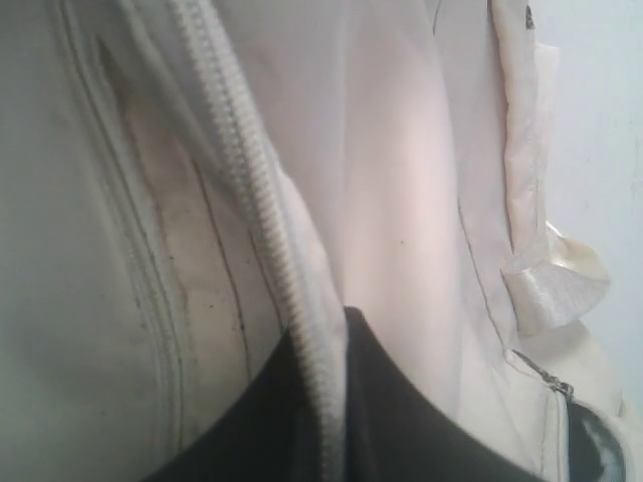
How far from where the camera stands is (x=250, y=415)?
7.6 cm

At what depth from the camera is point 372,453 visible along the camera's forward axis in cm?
6.5

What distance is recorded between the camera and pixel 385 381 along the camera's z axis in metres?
0.085

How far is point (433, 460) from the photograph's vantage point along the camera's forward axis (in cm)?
6.2

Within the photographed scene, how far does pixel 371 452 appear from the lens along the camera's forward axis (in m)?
0.065

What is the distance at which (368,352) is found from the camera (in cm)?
9.6

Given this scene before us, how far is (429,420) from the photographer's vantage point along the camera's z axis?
74 millimetres

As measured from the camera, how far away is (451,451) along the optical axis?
6.5 cm
